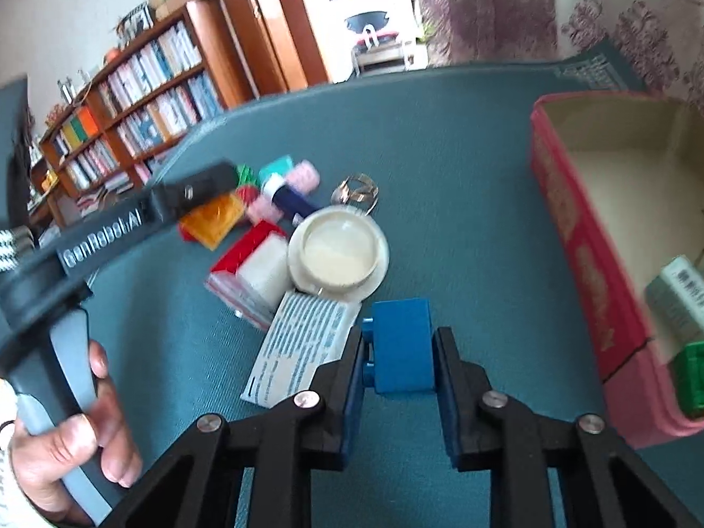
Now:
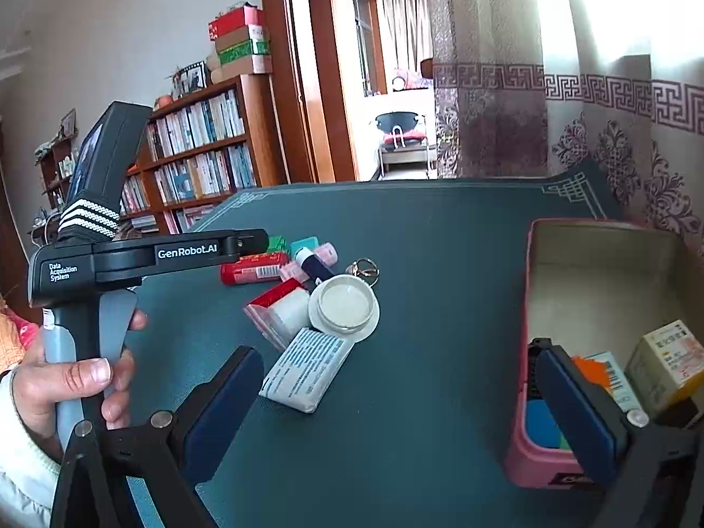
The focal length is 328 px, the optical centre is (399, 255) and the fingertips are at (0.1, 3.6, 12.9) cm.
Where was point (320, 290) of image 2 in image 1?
[300, 237]
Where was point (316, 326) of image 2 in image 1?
[304, 288]
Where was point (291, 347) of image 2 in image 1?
[275, 325]
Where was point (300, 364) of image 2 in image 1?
[291, 352]
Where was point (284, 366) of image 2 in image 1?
[271, 357]
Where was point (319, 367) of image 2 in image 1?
[318, 355]
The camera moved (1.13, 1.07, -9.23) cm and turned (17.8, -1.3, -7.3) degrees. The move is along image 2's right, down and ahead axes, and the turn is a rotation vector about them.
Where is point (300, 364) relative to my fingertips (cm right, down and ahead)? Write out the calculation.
In image 1: (291, 352)
Lens distortion: small
With the camera's turn undone = (291, 352) rotated by (-17.8, 1.3, 7.3) degrees = (264, 459)
Disparity in y = 459 - 364 = 95 px
Pixels from centre = 459 - 255 = 204 px
Depth = (focal length * move down - pixels from centre * move ahead) / disparity = (328 * 1.07 - 204 * (-9.23)) / 95 = (350.96 - (-1882.92)) / 95 = 2233.88 / 95 = 23.5 cm
Right of the camera: about -7.6 cm
Down from the camera: about 8.4 cm
From the fingertips = (right, down, depth) - fingertips = (-7.6, 8.4, 23.5) - (0.1, 3.6, 12.9) = (-7.7, 4.8, 10.6) cm
Between the fingers? no
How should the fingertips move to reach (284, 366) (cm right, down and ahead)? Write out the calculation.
In image 1: (271, 357)
Lens distortion: large, but it mostly cancels out here
With the camera's turn undone = (271, 357) rotated by (-17.8, 1.3, 7.3) degrees = (240, 462)
Disparity in y = 462 - 366 = 96 px
Pixels from centre = 462 - 255 = 207 px
Depth = (focal length * move down - pixels from centre * move ahead) / disparity = (328 * 1.07 - 207 * (-9.23)) / 96 = (350.96 - (-1910.61)) / 96 = 2261.57 / 96 = 23.6 cm
Right of the camera: about -9.0 cm
Down from the camera: about 8.7 cm
From the fingertips = (right, down, depth) - fingertips = (-9.0, 8.7, 23.6) - (0.1, 3.6, 12.9) = (-9.1, 5.1, 10.7) cm
Between the fingers? no
